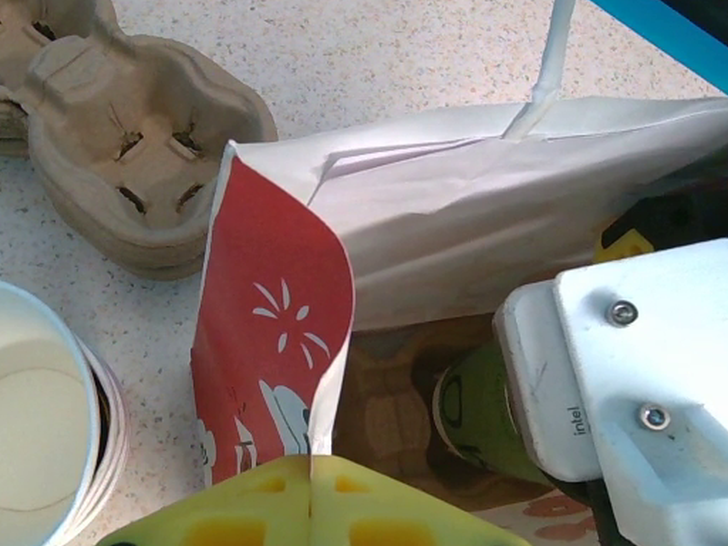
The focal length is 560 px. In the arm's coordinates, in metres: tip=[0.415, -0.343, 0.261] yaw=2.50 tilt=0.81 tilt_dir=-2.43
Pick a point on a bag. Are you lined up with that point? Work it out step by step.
Bag: pixel (275, 312)
Where the gripper would land, going straight down: (220, 467)
Gap right in the picture ≈ -0.007 m, ignoring height (the point only appears right of the landing spot because of the viewpoint)
Gap up in the picture ≈ 0.029 m
Picture right, in the arm's axes = (cos(yaw), sin(yaw)) = (cos(2.50), sin(2.50)) = (-0.801, 0.598)
Picture up, in the arm's axes = (-sin(yaw), cos(yaw)) = (-0.598, -0.801)
Move = gap right × picture right + gap up × picture up = -0.007 × (-0.801, 0.598) + 0.029 × (-0.598, -0.801) = (-0.012, -0.027) m
New position = tip + move = (0.415, -0.343) + (-0.012, -0.027) = (0.403, -0.370) m
Distance to move = √((-0.012)² + (-0.027)²) = 0.030 m
Lined up (within 0.02 m)? 0.030 ≥ 0.02, so no
